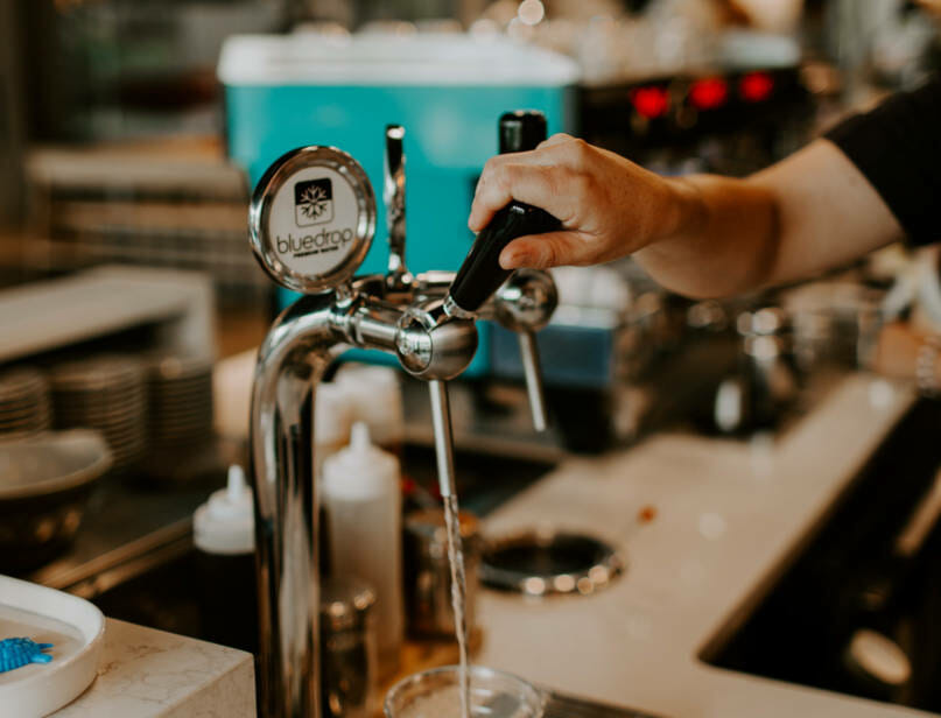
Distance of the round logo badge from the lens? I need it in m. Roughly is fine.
1.0
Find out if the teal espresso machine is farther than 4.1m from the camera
no
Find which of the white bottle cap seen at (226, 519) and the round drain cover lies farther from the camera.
round drain cover
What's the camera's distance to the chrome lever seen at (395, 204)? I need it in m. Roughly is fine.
1.1
